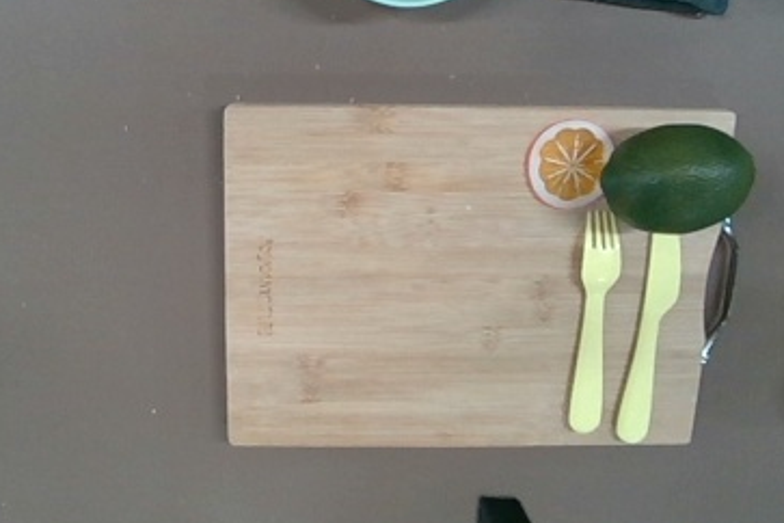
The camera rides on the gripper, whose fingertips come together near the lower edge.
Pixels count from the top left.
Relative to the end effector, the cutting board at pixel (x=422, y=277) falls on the right.
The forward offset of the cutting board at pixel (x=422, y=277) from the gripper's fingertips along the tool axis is 39.1 centimetres.
